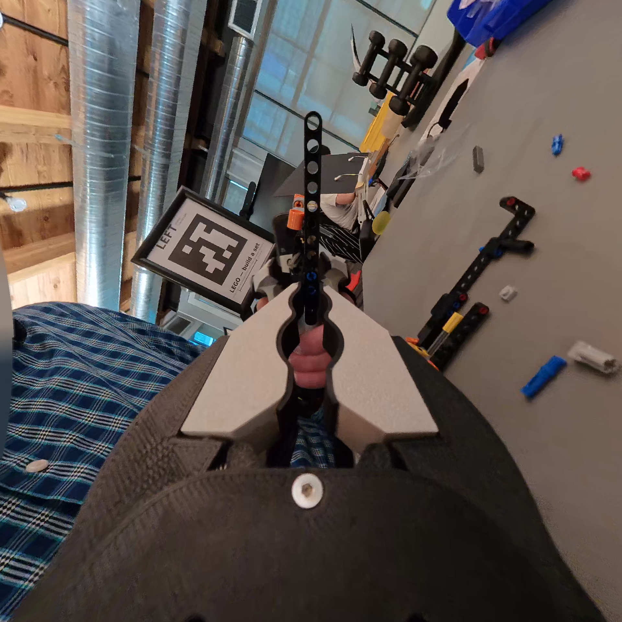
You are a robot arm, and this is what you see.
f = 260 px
In this image, pixel (356,146) is behind pixel (92,75) by roughly 2.40 m.
In this image, pixel (345,48) is behind pixel (329,351) by roughly 3.70 m.
In this image, pixel (406,12) is behind pixel (205,454) by roughly 3.50 m.
The distance from the camera to pixel (450,68) comes out to 0.84 m.
The distance of pixel (406,12) from pixel (205,454) is about 5.56 m.
